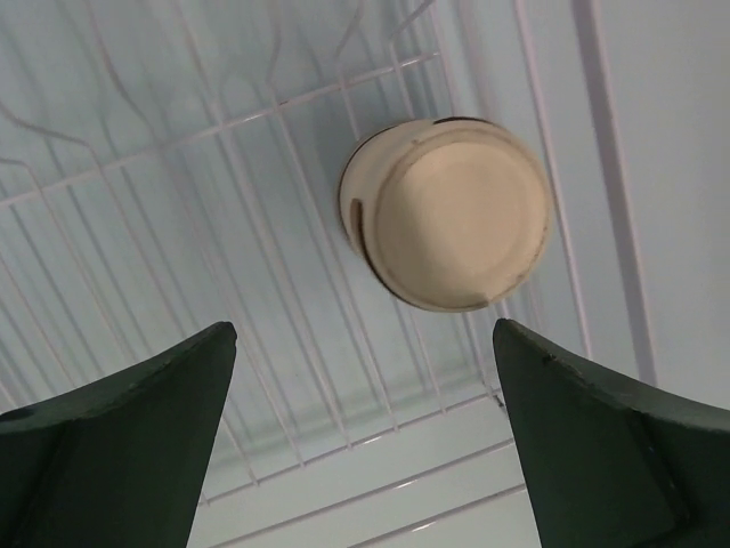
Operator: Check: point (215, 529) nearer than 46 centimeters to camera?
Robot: Yep
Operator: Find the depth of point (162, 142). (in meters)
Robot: Around 0.228 meters.
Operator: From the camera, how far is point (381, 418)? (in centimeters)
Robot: Estimated at 28.1 centimeters.
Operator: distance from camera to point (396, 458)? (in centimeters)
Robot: It's roughly 29.0 centimeters from the lens.
